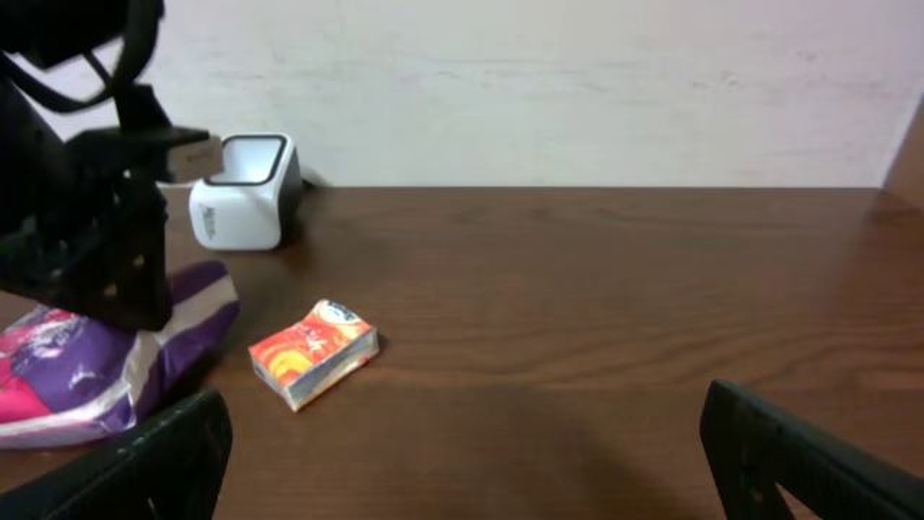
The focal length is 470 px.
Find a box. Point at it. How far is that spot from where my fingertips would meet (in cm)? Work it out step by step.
Where the fingertips would meet: pixel (456, 430), depth ≈ 9.5 cm
Box: pixel (312, 353), depth ≈ 30.2 cm
Ahead = object depth - fingertip depth = 30.2 - 9.5 = 20.7 cm
Right of the fingertips ≈ -9.4 cm
Down from the fingertips ≈ 2.7 cm
Total distance = √(ahead² + right² + down²) = √(20.7² + (-9.4)² + 2.7²) = 22.9 cm
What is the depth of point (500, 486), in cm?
25.3
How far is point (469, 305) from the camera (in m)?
0.389
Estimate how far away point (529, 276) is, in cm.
42.4
